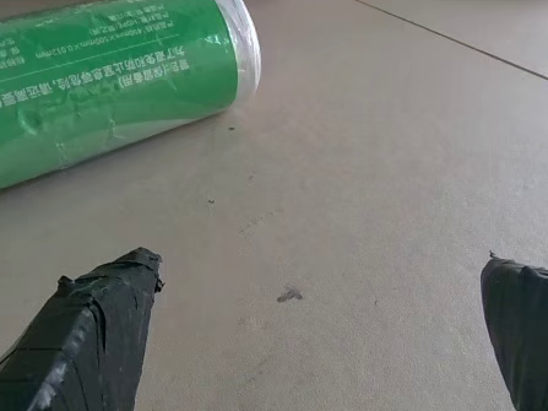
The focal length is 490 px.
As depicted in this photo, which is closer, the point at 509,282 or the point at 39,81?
the point at 509,282

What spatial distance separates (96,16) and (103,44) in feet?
0.045

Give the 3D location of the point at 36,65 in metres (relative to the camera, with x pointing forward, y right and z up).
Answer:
(0.181, -0.089, 0.052)

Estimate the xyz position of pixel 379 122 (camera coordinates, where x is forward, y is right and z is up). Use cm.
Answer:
(23.1, 5.0, 3.9)

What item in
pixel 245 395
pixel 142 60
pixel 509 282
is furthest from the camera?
pixel 142 60

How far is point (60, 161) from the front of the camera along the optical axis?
0.195 m

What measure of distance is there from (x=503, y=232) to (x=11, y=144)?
0.614 feet

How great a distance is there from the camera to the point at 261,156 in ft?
0.699

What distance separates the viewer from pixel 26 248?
6.99 inches

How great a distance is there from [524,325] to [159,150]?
0.169m

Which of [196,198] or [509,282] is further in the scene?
[196,198]

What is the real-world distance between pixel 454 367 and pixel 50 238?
5.84 inches

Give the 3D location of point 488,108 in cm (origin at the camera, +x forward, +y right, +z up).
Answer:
(23.8, 10.4, 4.7)

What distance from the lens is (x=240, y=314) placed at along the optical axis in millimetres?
157

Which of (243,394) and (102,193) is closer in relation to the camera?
(243,394)

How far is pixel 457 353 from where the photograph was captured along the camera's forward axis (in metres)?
0.146

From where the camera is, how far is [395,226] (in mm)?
184

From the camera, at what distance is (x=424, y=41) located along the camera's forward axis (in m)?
0.288

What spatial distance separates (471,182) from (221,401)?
0.439ft

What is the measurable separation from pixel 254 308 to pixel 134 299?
0.076 metres

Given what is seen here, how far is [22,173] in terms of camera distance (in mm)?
190

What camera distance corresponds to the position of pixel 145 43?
0.197m

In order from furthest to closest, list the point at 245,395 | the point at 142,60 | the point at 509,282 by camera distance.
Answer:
the point at 142,60 > the point at 245,395 > the point at 509,282
